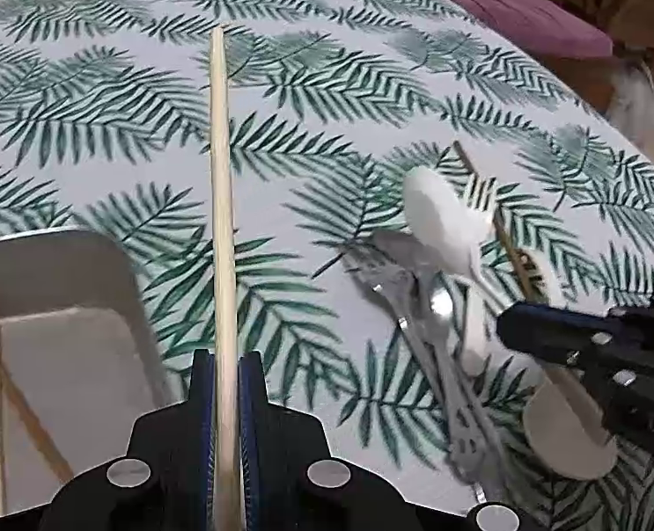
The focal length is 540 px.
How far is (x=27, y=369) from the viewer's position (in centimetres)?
21.9

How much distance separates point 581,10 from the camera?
1.238 metres

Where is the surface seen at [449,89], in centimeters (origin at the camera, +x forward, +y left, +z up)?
(49.9, -12.3, 16.7)

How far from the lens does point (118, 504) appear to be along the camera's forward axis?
71 mm

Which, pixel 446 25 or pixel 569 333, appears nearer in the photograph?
pixel 569 333

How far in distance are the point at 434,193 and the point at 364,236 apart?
9.4cm

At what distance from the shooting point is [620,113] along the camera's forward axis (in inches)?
63.51

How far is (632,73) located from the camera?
1558mm

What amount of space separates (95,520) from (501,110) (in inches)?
19.87

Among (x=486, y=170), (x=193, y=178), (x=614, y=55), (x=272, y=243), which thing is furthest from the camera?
(x=614, y=55)

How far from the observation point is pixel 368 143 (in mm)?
403

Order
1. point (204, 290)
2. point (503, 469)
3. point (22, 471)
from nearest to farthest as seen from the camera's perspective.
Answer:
1. point (22, 471)
2. point (503, 469)
3. point (204, 290)

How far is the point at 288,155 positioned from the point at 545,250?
7.64 inches

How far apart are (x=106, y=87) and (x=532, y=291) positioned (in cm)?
34.6

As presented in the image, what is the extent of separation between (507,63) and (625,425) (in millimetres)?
534

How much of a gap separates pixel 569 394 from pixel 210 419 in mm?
172

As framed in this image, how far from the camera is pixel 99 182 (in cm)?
31.6

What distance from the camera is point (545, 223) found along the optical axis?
0.381 metres

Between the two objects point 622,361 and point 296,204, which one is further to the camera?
point 296,204

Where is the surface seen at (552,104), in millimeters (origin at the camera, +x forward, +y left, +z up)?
(534, -250, 167)

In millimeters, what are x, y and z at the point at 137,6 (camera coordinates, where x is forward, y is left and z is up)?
(513, 197, 283)

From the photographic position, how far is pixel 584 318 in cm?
20.0

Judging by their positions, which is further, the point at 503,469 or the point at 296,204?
the point at 296,204
